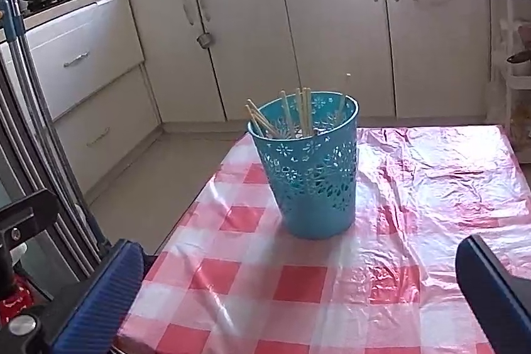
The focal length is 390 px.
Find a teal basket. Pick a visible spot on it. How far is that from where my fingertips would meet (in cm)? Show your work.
Where the fingertips would meet: pixel (302, 242), depth: about 12.9 cm
Teal basket: pixel (312, 171), depth: about 43.6 cm
Forward = object depth - fingertip depth = 43.6 - 12.9 = 30.7 cm
Right of the fingertips: about 1.3 cm
Down from the fingertips: about 0.5 cm
Total distance = sqrt(forward^2 + right^2 + down^2) = sqrt(30.7^2 + 1.3^2 + 0.5^2) = 30.7 cm
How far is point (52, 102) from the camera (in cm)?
115.5
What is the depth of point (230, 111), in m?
1.69
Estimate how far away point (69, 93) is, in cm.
123.5
